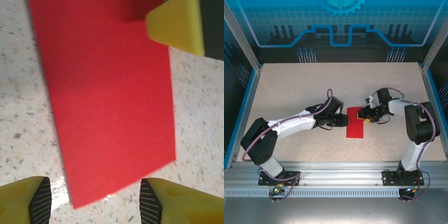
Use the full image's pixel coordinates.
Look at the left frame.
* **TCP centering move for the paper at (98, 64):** Right: 0.2 cm / up: 0.4 cm
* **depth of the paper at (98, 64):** 18.9 cm
